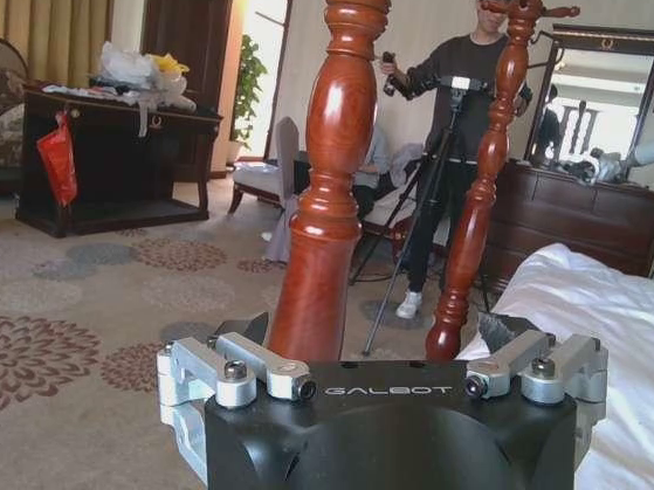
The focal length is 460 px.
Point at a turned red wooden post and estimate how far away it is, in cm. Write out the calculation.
Location: (309, 317)
Opposite edges: (307, 137), (367, 147)
Size in pixels = sqrt((367 - 307)^2 + (147 - 137)^2) = 61 px
True size ≈ 7.0 cm
Depth = focal length * true size / size in pixels = 460 * 7.0 / 61 = 52.8 cm
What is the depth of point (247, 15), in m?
4.916
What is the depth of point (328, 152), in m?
0.524
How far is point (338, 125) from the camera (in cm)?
51.4
